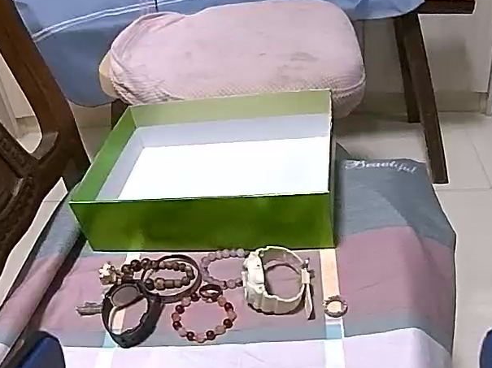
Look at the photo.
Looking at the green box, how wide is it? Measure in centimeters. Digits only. 29.2
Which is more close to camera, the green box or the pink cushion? green box
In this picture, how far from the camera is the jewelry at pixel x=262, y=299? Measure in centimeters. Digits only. 43.7
